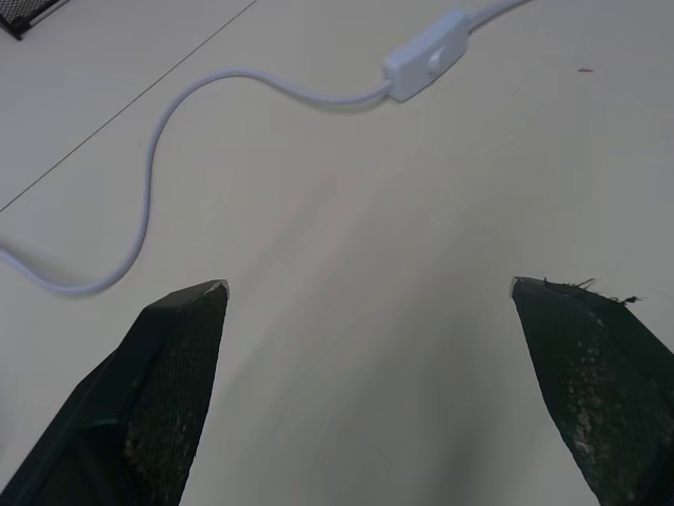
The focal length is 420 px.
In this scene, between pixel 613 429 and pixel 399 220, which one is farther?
pixel 399 220

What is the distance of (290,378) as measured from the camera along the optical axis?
0.17 meters

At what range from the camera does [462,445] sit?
123mm

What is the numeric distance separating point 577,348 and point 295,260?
0.476 ft

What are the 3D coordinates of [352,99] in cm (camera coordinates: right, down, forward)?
(0.9, -9.1, 24.3)

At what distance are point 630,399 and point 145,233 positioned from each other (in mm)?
230

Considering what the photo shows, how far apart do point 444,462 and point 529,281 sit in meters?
0.07

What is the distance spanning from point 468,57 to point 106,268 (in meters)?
0.24

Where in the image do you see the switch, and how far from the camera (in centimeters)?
[427, 65], 22.9 centimeters

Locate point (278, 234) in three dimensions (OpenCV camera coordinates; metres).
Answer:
(-0.030, -0.010, 0.214)

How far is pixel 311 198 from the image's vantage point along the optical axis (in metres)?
0.22

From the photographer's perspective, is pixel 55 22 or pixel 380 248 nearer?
pixel 380 248

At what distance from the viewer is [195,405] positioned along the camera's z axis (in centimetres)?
7.9

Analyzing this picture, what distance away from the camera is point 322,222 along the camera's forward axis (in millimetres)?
212

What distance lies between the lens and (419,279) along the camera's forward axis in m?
0.18

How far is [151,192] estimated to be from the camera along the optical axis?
0.808 ft

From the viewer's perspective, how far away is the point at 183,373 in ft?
0.24

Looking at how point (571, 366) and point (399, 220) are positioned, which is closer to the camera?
point (571, 366)
